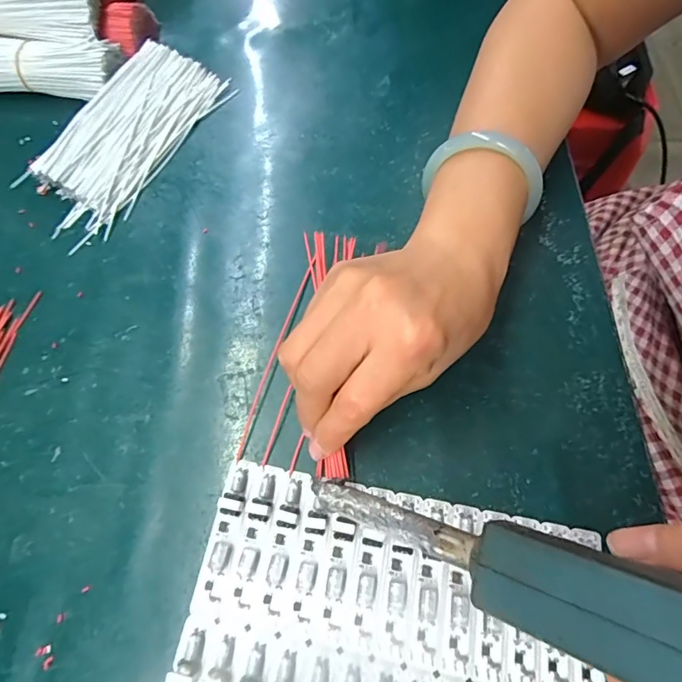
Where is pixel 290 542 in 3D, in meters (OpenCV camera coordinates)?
(-0.026, 0.103, 0.244)

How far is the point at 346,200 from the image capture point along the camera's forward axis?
328 millimetres

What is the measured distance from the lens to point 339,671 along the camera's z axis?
0.221 meters

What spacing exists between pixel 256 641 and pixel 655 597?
178 millimetres

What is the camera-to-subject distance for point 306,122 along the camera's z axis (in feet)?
1.162

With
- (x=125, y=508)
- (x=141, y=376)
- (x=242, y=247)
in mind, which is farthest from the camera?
(x=242, y=247)

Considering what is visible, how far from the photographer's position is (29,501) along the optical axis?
0.255 m

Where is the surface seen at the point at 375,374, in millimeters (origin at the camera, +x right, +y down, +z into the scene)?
(15, 14, 206)

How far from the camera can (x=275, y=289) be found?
302mm

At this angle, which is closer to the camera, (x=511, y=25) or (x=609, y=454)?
(x=609, y=454)

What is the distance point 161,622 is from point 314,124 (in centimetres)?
33.0

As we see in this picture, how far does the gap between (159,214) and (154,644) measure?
0.254 meters

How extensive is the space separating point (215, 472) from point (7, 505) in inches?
4.34

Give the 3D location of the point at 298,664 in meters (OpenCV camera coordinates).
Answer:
(-0.020, 0.150, 0.223)

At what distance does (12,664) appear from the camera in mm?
226

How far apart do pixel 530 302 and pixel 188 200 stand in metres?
0.239

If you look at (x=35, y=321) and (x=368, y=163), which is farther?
(x=368, y=163)

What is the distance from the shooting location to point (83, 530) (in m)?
0.250

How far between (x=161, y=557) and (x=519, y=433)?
0.657 ft

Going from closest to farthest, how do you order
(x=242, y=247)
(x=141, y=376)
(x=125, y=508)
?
(x=125, y=508), (x=141, y=376), (x=242, y=247)

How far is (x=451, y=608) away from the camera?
227 mm

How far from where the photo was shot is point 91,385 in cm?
28.1

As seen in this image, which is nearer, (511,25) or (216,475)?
(216,475)
